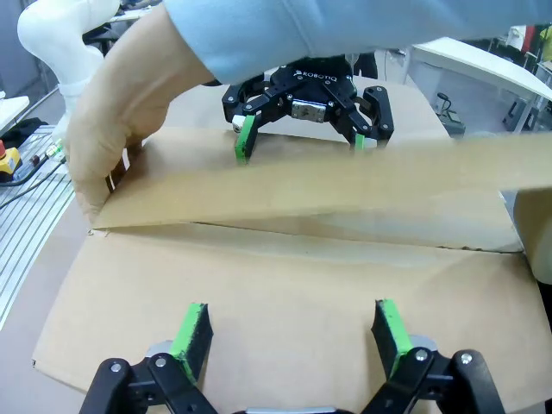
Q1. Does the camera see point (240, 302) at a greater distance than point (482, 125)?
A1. no

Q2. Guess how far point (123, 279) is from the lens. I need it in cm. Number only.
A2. 16.0

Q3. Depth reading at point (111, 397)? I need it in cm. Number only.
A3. 7.7

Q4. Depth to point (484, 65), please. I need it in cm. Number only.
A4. 117.3

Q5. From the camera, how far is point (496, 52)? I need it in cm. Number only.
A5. 434.2

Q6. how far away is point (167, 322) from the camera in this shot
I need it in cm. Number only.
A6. 14.6

